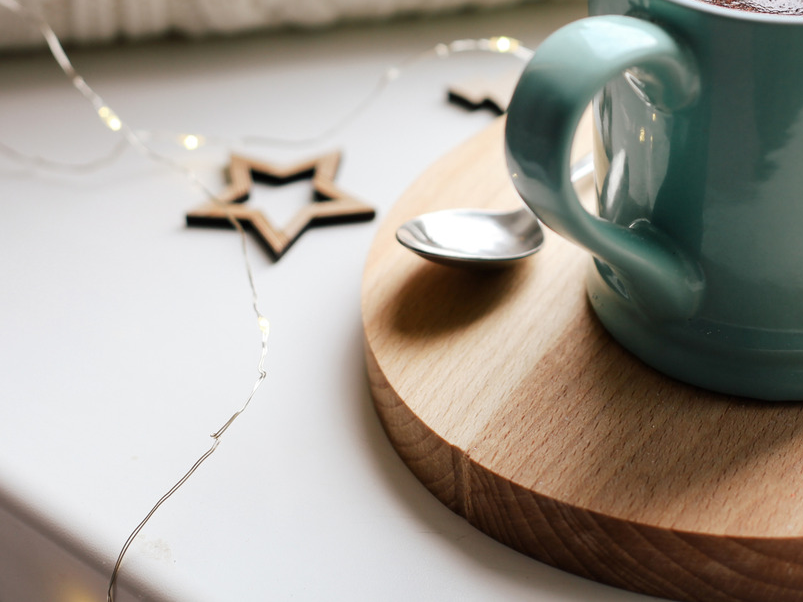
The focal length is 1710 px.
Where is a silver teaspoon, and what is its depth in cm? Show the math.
Position in the image: (479, 232)
Edge pixels: (407, 248), (592, 172)
Apparent size = sqrt((592 - 407)^2 + (248 - 172)^2) = 200 px
Real size: about 4.6 cm
Depth = focal length * real size / apparent size = 1710 * 4.6 / 200 = 39.3 cm
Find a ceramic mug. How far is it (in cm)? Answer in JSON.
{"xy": [773, 135], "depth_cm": 32.7}
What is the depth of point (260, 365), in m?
0.382
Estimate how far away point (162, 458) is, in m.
0.361
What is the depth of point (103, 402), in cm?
37.5
